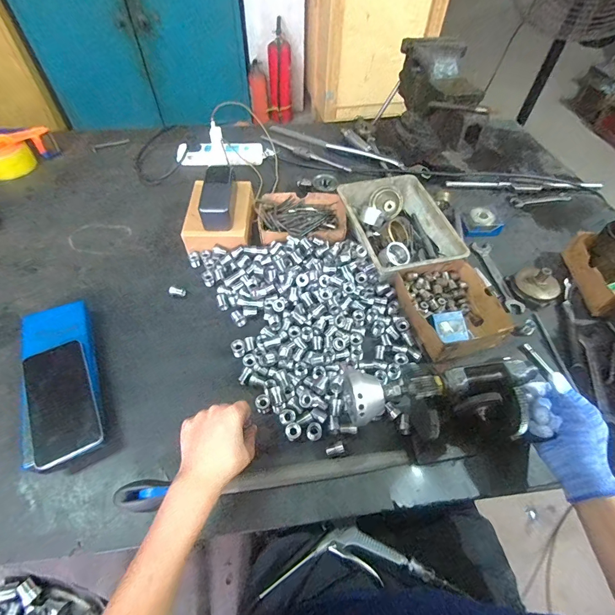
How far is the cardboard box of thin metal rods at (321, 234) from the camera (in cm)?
70.8
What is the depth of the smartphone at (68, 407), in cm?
45.9
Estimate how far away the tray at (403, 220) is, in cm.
67.7
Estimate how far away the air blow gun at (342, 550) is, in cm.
49.4
